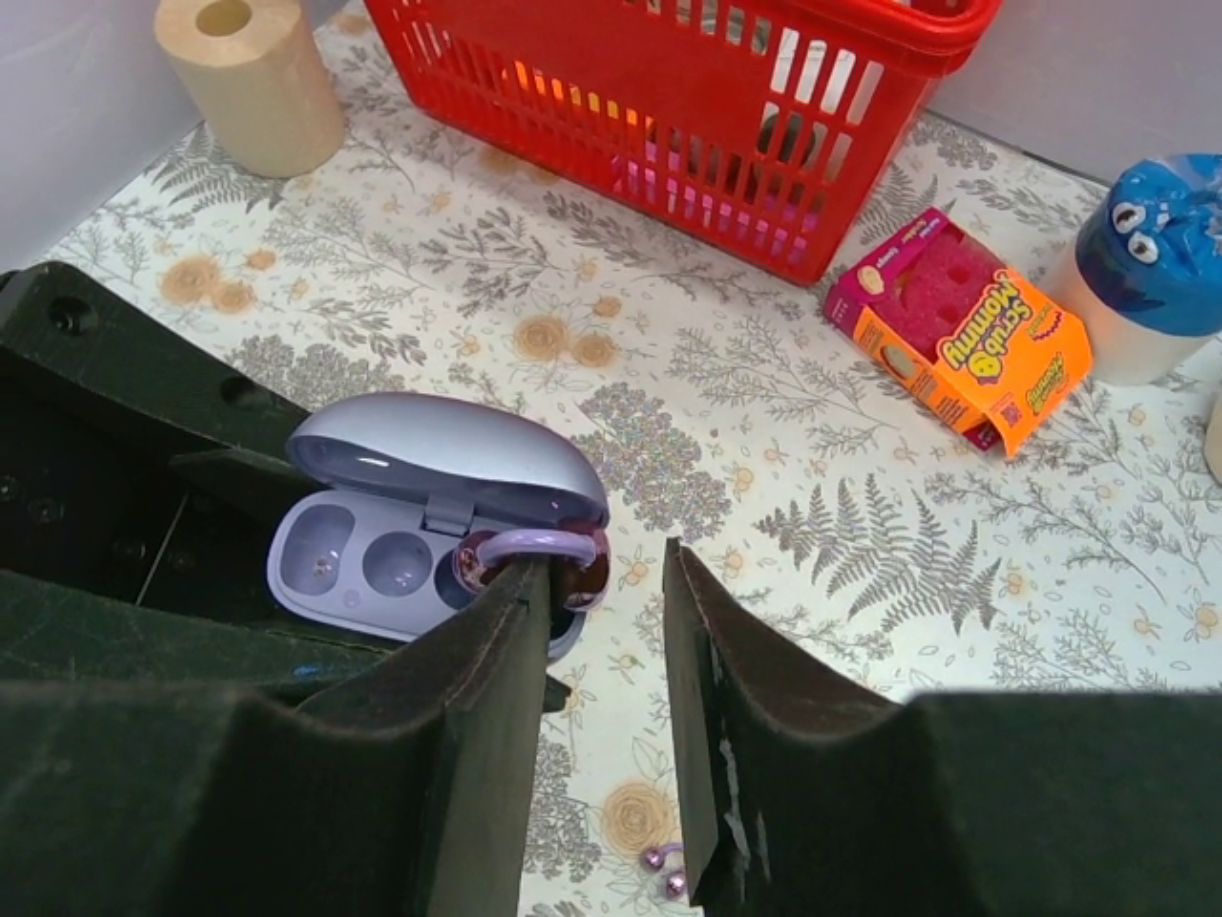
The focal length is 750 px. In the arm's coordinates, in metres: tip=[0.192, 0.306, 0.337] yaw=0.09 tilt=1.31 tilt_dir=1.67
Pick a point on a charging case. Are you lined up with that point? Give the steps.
Charging case: pixel (422, 469)
Going straight down, the gripper lands at: (629, 730)
Gap right in the image ≈ -0.032 m
Gap up in the image ≈ 0.012 m
Image right, in the arm's axes = (cos(yaw), sin(yaw)) = (cos(0.09), sin(0.09)) = (0.996, 0.090)
Image up, in the arm's axes = (-sin(yaw), cos(yaw)) = (-0.090, 0.996)
Move = gap right * image right + gap up * image up = -0.032 * (0.996, 0.090) + 0.012 * (-0.090, 0.996) = (-0.033, 0.009) m
Target = tip + move = (0.192, 0.306) + (-0.033, 0.009) = (0.159, 0.315) m
Distance to move = sqrt((-0.033)^2 + 0.009^2) = 0.034 m
Lined up (within 0.02 m)? 0.034 >= 0.02, so no
